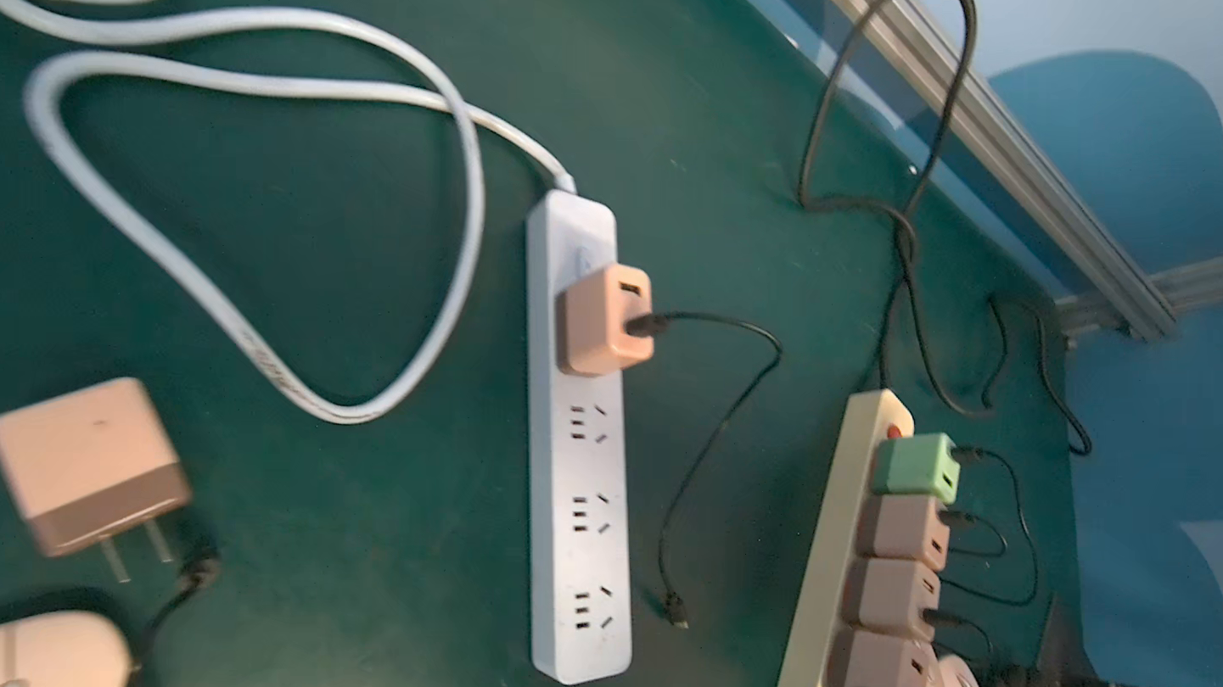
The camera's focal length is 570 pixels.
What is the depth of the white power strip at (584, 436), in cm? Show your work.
True span ≈ 4.9 cm
Edge pixels: (528, 438), (625, 436)
Span in the image = √((625 − 528)² + (438 − 436)²) = 97 px
Depth = focal length × true span ÷ span in the image = 570 × 4.9 ÷ 97 = 28.8 cm
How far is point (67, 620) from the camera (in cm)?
18.2
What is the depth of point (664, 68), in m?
0.39
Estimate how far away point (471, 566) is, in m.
0.27
